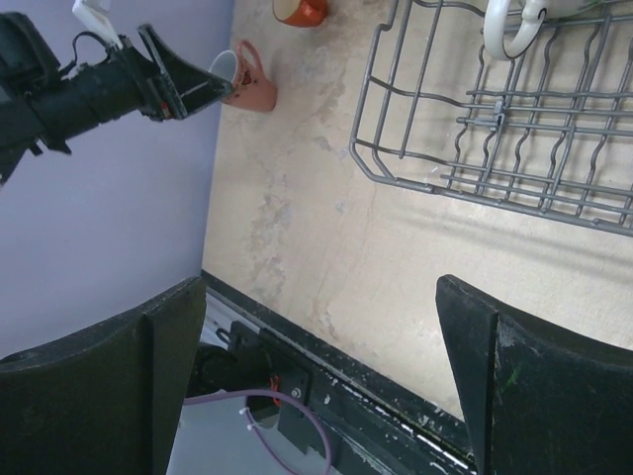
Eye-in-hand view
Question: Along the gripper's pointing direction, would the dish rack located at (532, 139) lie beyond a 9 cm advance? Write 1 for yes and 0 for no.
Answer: 1

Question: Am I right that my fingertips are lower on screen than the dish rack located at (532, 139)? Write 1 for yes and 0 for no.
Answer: 1

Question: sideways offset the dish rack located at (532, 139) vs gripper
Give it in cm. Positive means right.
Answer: +19

